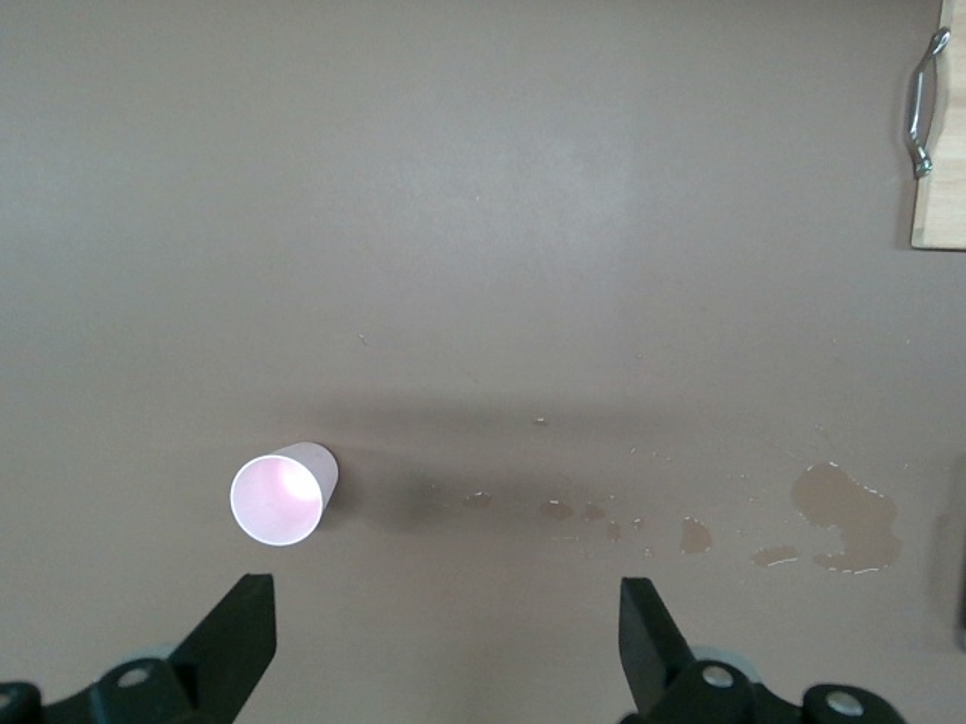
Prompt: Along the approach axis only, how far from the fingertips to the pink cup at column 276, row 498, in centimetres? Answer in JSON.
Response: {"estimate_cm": 35.7}

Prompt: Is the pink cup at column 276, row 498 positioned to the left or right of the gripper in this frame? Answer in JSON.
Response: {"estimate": "left"}

